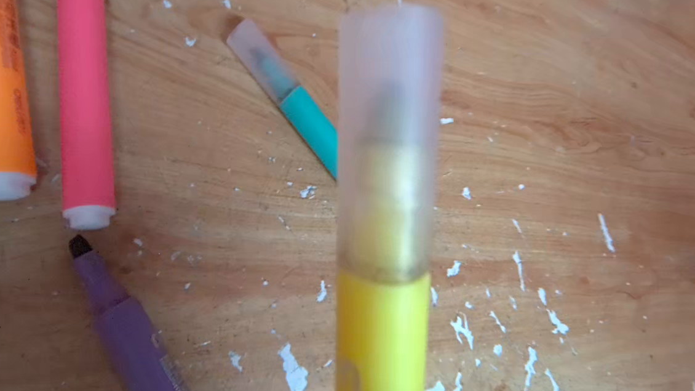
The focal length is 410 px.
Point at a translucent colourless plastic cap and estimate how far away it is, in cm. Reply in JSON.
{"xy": [393, 37], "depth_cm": 5.3}
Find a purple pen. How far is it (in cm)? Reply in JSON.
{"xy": [127, 332], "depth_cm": 13.9}
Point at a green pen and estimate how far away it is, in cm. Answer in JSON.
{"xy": [250, 45], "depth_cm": 18.9}
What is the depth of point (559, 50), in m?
0.334
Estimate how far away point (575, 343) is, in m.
0.267
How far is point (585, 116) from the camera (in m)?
0.332
